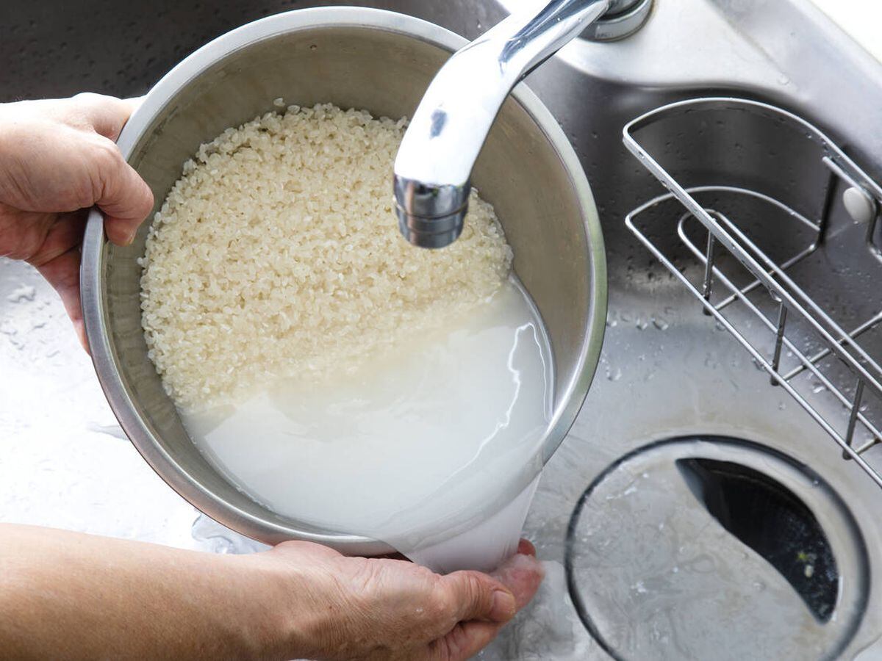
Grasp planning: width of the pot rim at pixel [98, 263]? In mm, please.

220

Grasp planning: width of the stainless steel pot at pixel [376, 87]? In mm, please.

220

